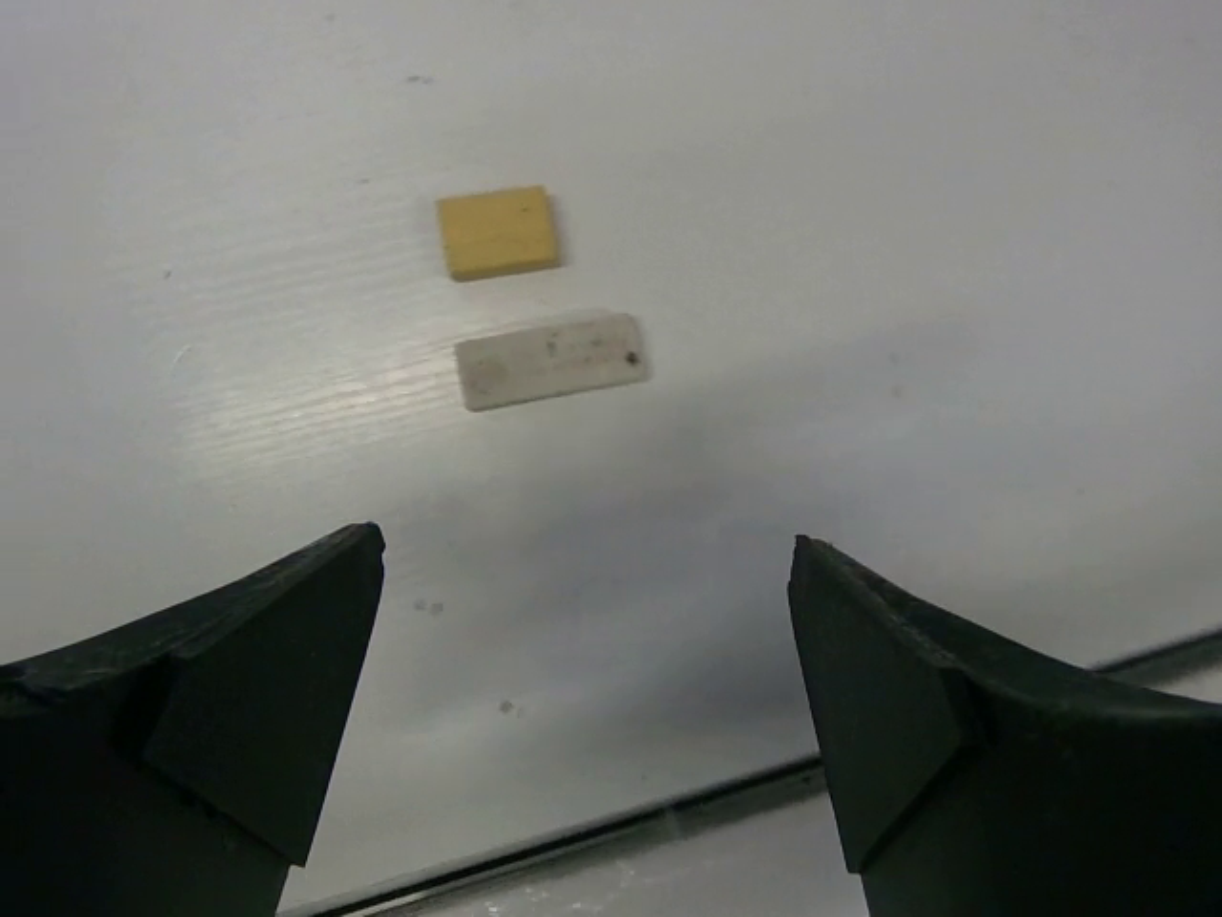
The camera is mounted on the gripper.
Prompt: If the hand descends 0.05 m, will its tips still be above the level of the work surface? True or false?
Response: True.

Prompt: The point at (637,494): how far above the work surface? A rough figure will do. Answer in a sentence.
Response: Relative to the work surface, the height of the point at (637,494) is 0.00 m.

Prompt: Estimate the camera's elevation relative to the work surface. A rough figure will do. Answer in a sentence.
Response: The camera is 0.23 m above the work surface.

